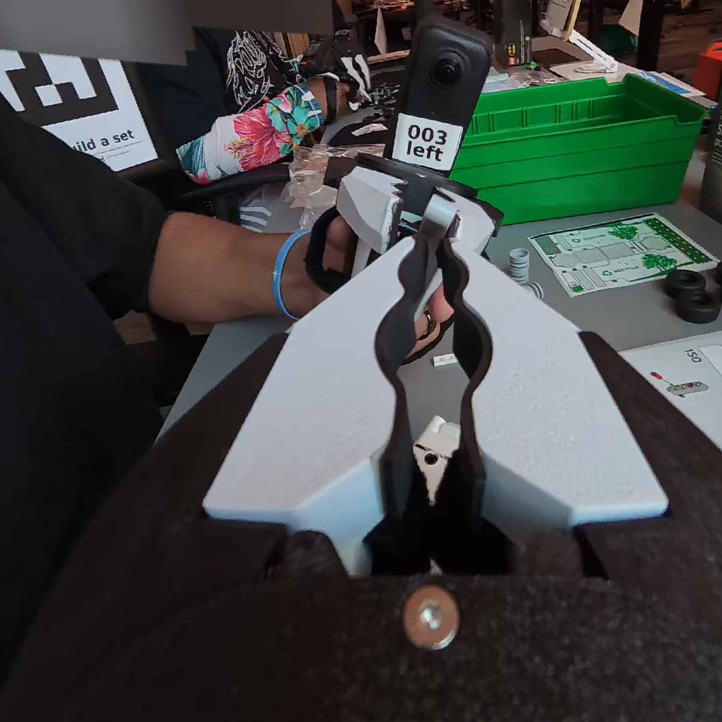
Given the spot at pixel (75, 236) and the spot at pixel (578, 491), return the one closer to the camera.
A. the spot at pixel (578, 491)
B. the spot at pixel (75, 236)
A
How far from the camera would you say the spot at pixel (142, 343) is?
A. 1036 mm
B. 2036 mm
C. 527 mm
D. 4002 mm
C
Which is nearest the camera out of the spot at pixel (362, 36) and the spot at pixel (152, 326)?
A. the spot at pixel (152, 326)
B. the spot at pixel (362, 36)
A
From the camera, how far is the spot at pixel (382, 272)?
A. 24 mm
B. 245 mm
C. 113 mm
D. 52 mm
C
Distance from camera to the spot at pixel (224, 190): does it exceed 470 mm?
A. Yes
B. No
A
